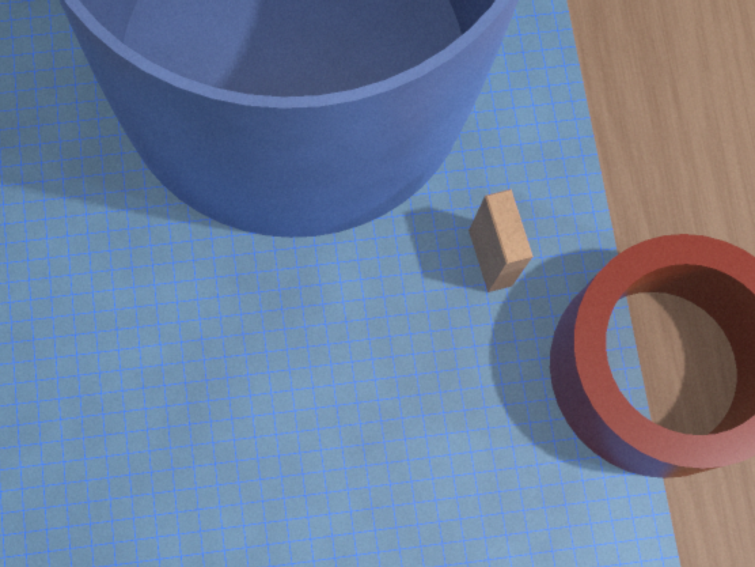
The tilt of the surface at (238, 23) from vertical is 90°.
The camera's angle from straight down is 16°.
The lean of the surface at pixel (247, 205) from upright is 3°.
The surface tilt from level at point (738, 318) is 90°.
